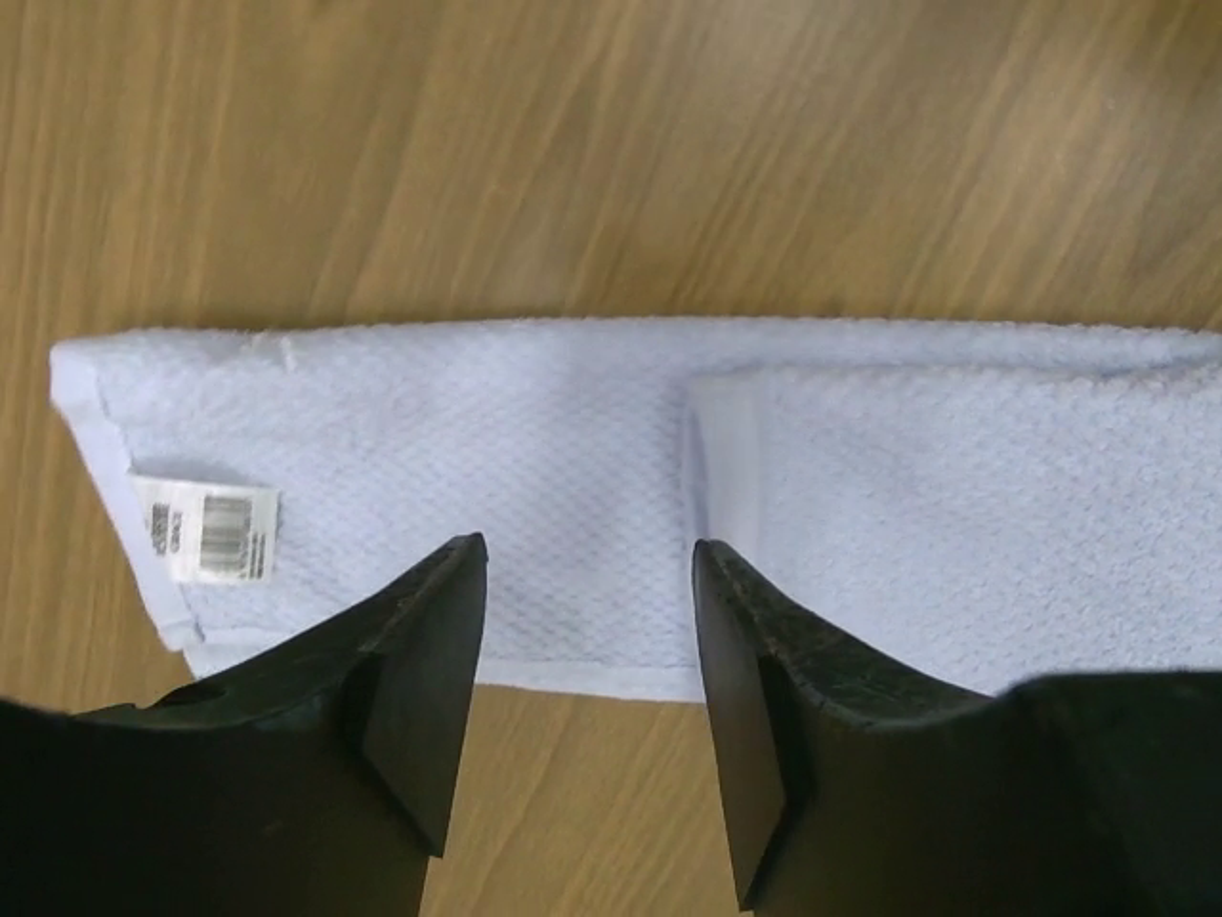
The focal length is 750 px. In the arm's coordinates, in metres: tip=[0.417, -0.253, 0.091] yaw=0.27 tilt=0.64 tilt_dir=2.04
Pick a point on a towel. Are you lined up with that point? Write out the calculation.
Towel: pixel (554, 438)
Where the gripper would land if lowered straight down: (631, 462)
Error right in the image: about -0.022 m
Error up in the image: about 0.007 m
Image right, in the arm's axes = (cos(yaw), sin(yaw)) = (cos(0.27), sin(0.27)) = (0.964, 0.267)
Image up, in the arm's axes = (-sin(yaw), cos(yaw)) = (-0.267, 0.964)
Move = error right * image right + error up * image up = -0.022 * (0.964, 0.267) + 0.007 * (-0.267, 0.964) = (-0.023, 0.001) m
Target = tip + move = (0.417, -0.253) + (-0.023, 0.001) = (0.394, -0.252) m
Length of the move = sqrt((-0.023)^2 + 0.001^2) = 0.023 m
Lined up (within 0.02 m)? 0.023 >= 0.02, so no
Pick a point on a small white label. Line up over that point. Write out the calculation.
Small white label: pixel (214, 530)
Where the gripper would land if lowered straight down: (631, 462)
Error right in the image: about -0.127 m
Error up in the image: about -0.022 m
Image right, in the arm's axes = (cos(yaw), sin(yaw)) = (cos(0.27), sin(0.27)) = (0.964, 0.267)
Image up, in the arm's axes = (-sin(yaw), cos(yaw)) = (-0.267, 0.964)
Move = error right * image right + error up * image up = -0.127 * (0.964, 0.267) + (-0.022) * (-0.267, 0.964) = (-0.117, -0.055) m
Target = tip + move = (0.417, -0.253) + (-0.117, -0.055) = (0.300, -0.308) m
Length of the move = sqrt((-0.117)^2 + (-0.055)^2) = 0.129 m
Lined up before moving (within 0.02 m)? 0.129 >= 0.02, so no
